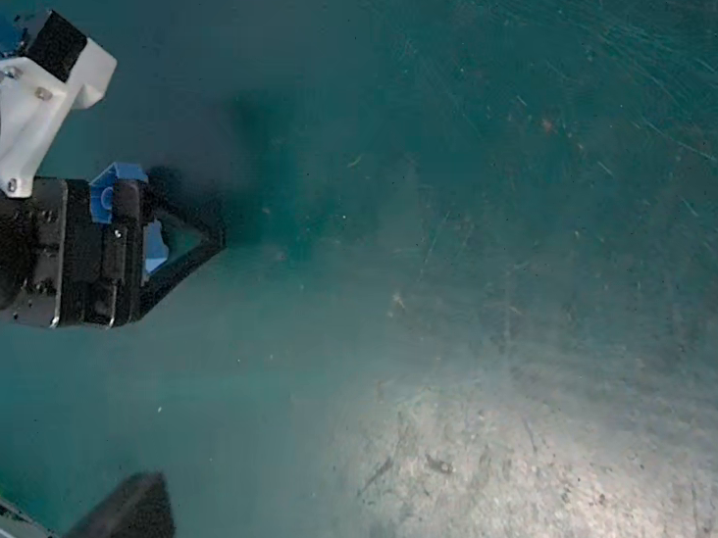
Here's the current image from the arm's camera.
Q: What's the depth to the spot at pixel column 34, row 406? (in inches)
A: roughly 20.4 inches
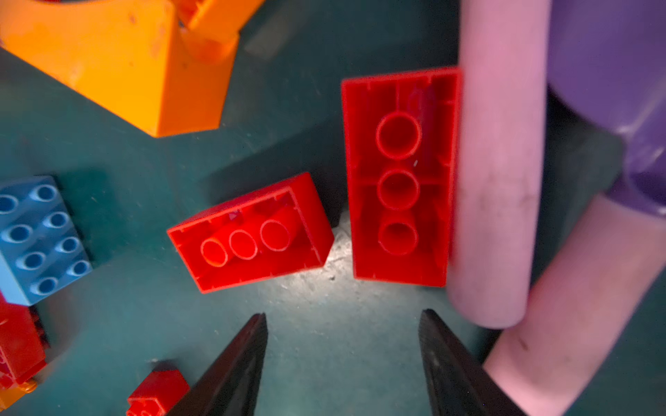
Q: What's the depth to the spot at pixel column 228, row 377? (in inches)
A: roughly 2.5 inches
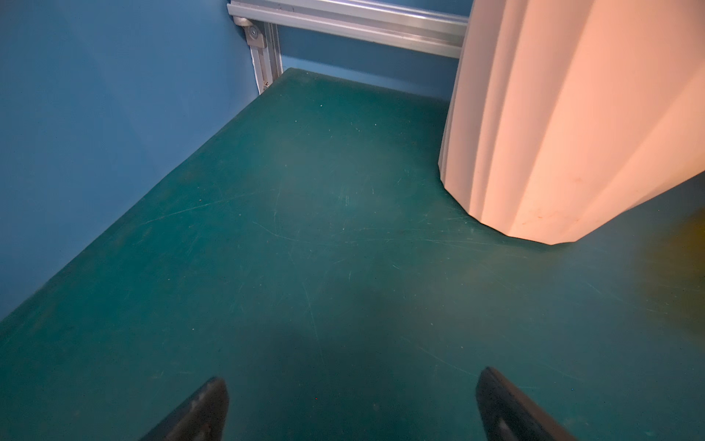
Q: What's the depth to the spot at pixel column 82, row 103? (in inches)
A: roughly 7.8 inches
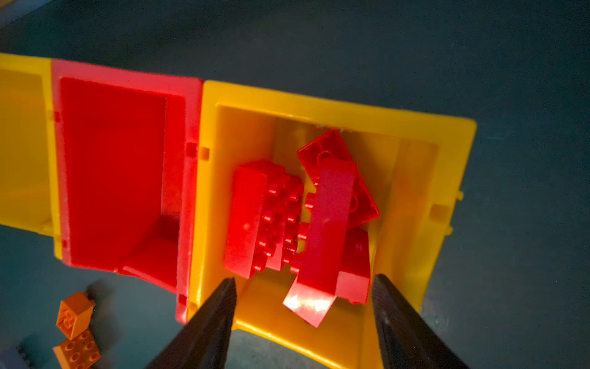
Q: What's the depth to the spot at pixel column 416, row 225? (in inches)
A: roughly 3.4 inches
